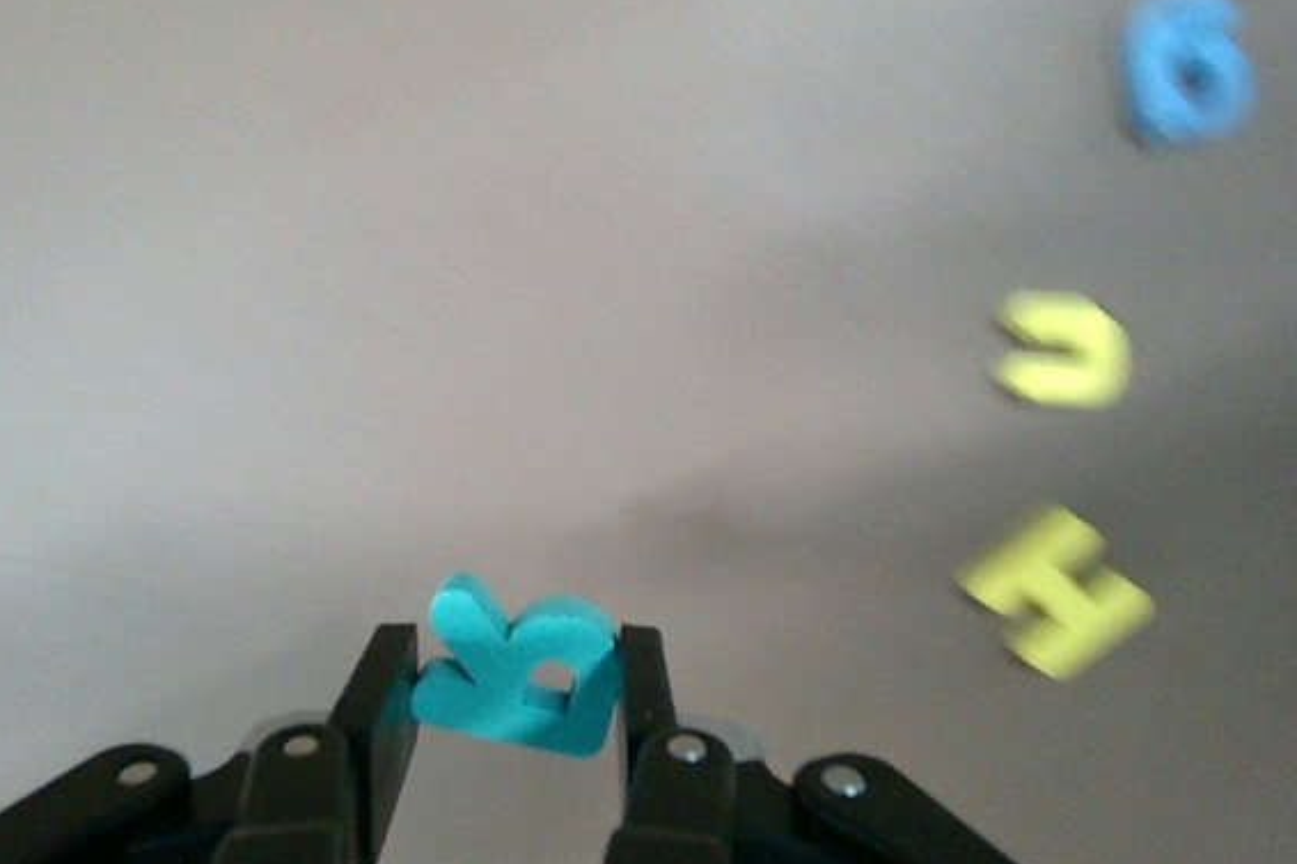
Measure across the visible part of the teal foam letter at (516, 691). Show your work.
True size ≈ 2.4 cm
Endpoints: (505, 744), (535, 602)
Size in the image = √((535 − 505)² + (744 − 602)²) = 145 px
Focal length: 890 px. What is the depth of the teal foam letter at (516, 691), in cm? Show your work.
Distance = focal length × true size ÷ size in the image = 890 × 2.4 ÷ 145 = 14.7 cm
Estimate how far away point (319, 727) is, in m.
0.121
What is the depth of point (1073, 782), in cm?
22.7
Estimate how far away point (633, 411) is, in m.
0.227
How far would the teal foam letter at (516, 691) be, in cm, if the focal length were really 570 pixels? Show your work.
Distance = focal length × true size ÷ size in the image = 570 × 2.4 ÷ 145 = 9.4 cm
